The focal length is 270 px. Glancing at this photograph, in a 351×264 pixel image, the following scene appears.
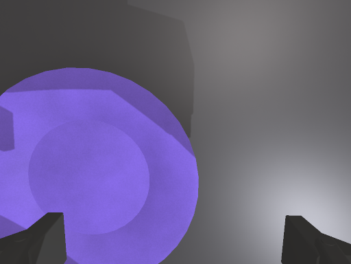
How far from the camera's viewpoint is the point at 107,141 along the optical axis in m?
0.178

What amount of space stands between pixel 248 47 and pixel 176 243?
0.137 m

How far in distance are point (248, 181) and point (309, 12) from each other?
11.5 cm

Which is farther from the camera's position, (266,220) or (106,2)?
(266,220)

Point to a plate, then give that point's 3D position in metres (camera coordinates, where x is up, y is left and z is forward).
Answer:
(96, 165), at (-0.023, 0.053, 0.182)

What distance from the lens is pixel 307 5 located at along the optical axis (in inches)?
6.55

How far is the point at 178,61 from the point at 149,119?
0.041m

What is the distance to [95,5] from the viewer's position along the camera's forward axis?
0.166m

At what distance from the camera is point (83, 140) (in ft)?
0.584

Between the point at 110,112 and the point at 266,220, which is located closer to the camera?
the point at 110,112

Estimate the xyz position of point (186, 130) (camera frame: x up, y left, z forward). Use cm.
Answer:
(0.1, -0.8, 18.1)

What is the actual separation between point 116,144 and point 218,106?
2.85 inches

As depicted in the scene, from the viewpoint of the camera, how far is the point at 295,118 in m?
0.180

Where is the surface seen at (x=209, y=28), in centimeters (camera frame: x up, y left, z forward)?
(6.5, -2.2, 16.9)

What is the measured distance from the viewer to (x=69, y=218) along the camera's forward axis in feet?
0.620

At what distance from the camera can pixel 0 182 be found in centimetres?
17.6

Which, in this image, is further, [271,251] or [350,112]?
[271,251]

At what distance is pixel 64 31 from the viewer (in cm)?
16.9
